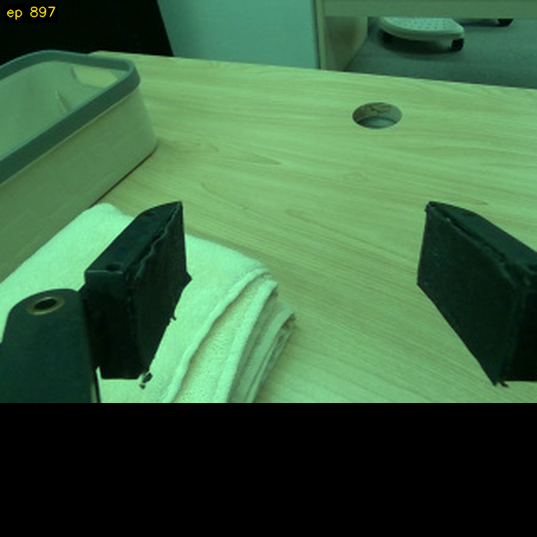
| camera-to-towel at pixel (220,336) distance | 181 mm. |
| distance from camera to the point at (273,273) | 257 mm. |
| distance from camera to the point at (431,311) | 219 mm. |
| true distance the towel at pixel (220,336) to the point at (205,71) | 430 mm. |
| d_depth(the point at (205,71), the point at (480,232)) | 445 mm. |
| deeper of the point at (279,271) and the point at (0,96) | The point at (0,96). |
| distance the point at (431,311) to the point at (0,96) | 478 mm. |
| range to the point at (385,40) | 1773 mm. |
